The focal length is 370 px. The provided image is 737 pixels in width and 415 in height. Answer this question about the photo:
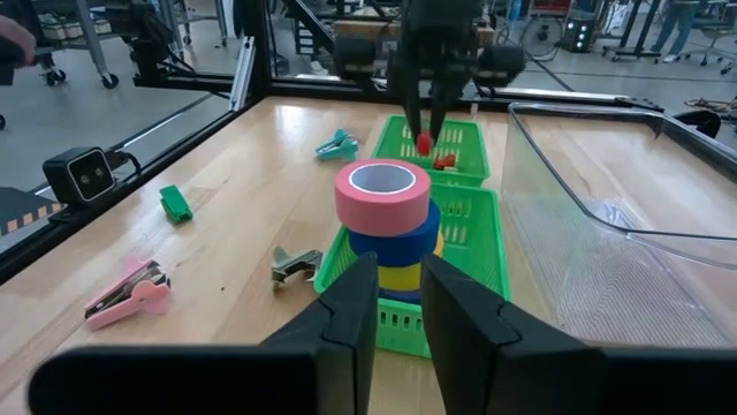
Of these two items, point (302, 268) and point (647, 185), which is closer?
point (302, 268)

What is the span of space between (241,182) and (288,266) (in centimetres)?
18.4

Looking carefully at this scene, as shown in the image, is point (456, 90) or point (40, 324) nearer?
point (40, 324)

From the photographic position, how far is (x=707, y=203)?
1.376 feet

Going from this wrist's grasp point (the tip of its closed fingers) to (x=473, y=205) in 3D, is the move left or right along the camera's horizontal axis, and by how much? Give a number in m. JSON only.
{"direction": "right", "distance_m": 0.082}

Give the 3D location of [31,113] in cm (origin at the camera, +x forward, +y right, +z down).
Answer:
(308.2, -280.4, -78.1)

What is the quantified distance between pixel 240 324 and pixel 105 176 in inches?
9.68

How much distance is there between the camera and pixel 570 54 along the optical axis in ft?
16.787

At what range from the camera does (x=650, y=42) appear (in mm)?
4583

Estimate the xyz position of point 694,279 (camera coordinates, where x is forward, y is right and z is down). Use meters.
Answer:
(0.313, 0.277, 0.061)

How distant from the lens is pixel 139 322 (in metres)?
0.259

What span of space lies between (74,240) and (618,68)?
565.7cm

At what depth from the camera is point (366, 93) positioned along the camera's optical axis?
0.712m

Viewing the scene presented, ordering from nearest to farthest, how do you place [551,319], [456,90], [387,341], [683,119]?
[387,341], [551,319], [456,90], [683,119]

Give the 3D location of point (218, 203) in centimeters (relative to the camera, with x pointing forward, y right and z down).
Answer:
(39.4, -15.9, -0.4)

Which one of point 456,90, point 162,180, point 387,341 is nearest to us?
point 387,341

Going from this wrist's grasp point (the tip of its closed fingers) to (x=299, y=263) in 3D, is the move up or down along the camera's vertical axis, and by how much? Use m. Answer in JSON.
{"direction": "down", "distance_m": 0.026}

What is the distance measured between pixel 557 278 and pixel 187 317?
291 mm

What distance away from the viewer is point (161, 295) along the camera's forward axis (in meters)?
0.263

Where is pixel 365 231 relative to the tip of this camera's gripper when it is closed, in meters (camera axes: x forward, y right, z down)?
(0.114, -0.012, -0.004)

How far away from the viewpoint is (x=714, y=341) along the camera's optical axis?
258 millimetres

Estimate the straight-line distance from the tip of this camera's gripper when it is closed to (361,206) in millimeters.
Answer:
110

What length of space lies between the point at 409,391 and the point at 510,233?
200 mm

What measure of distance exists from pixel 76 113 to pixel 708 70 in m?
6.822

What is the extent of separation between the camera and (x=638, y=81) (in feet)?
13.239

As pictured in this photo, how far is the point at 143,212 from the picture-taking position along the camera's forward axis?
37.5cm

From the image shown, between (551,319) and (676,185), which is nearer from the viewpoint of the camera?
(551,319)
